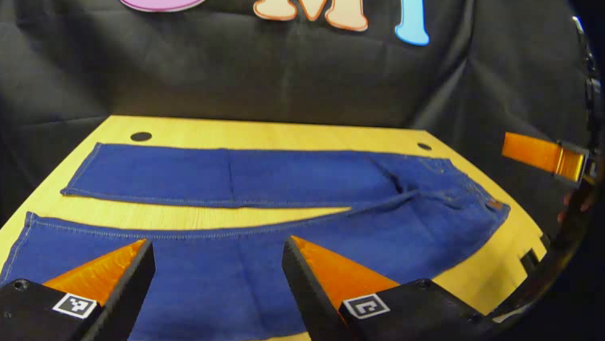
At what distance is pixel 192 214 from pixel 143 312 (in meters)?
0.176

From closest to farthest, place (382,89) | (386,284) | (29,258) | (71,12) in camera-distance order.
(386,284) < (29,258) < (71,12) < (382,89)

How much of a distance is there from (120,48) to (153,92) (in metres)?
0.149

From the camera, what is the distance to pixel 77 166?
327 millimetres

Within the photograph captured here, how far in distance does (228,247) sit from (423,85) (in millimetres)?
727

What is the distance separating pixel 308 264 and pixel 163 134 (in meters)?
0.494

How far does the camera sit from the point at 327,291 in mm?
102

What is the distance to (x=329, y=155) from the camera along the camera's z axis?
0.559 meters

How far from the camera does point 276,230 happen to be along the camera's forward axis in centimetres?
34.7

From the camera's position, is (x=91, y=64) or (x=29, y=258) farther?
(x=91, y=64)

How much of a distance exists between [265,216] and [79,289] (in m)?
0.302

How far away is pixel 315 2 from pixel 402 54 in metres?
0.307

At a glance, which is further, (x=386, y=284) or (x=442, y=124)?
(x=442, y=124)

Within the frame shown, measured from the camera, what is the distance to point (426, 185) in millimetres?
526

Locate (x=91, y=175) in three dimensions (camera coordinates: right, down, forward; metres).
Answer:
(-0.342, 0.023, 0.322)

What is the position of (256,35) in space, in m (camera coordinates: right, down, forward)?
(-0.085, -0.340, 0.497)

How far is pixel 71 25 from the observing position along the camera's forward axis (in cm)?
30.1

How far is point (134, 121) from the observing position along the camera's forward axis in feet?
1.665

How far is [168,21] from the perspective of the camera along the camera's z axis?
40.4cm

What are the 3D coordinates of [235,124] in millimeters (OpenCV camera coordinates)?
(-163, -129, 608)

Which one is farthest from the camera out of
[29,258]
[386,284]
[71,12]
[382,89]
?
[382,89]

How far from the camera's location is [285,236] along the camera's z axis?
34.2cm
